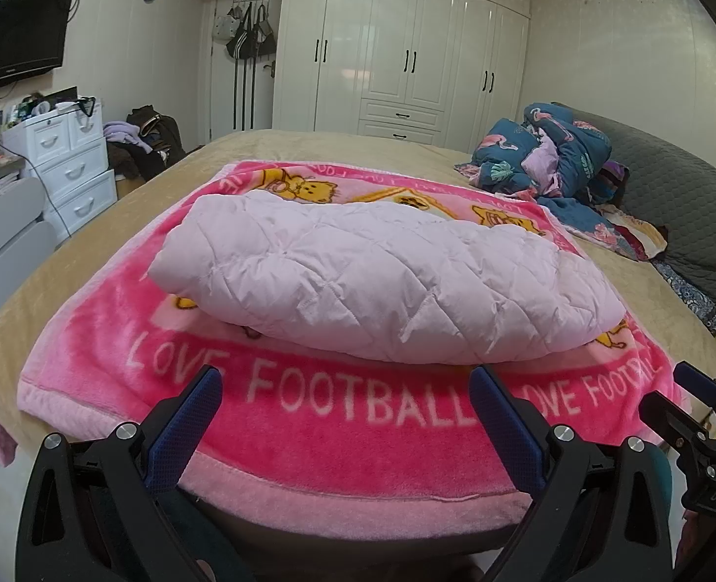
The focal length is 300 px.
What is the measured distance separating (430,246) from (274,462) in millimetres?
265

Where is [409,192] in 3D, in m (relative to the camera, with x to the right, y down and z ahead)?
(0.147, -0.276, 0.816)

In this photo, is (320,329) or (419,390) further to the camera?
(419,390)

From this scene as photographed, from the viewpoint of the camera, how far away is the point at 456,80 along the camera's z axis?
2.245 m

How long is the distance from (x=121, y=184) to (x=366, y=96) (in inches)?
84.13

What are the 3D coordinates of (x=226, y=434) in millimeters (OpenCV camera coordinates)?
(-114, 127, 227)

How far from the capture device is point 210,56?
2.292 m

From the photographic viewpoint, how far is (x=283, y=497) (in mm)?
197

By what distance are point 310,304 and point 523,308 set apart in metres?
0.221

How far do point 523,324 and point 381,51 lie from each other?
2792mm

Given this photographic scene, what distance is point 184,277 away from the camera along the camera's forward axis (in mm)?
228

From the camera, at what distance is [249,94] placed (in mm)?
2674

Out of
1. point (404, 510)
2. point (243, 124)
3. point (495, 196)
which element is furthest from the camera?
point (243, 124)

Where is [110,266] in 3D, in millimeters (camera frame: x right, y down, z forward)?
(-395, -37, 366)

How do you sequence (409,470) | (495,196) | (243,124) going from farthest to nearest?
(243,124) > (495,196) > (409,470)

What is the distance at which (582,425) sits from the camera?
0.868 feet

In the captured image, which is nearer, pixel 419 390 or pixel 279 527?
pixel 279 527

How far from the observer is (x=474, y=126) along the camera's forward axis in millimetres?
2533

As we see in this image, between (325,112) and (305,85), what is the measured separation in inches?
12.85

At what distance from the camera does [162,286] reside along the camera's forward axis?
0.764ft

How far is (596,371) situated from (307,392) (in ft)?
1.315

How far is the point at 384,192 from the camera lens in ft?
2.564
